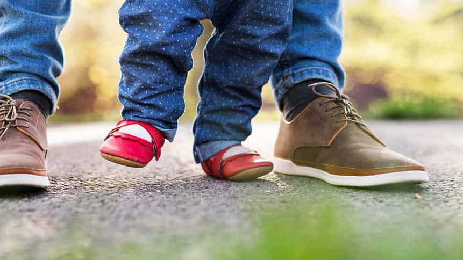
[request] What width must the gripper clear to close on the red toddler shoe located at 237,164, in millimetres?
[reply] About 52 mm across.
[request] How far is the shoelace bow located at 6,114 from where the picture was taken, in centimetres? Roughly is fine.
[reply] It's 106 cm away.
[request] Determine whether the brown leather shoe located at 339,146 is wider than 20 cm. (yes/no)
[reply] No
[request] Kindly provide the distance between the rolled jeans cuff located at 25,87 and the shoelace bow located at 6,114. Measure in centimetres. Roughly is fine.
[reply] I get 6 cm.
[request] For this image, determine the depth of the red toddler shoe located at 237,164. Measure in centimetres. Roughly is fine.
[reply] That's 110 cm.
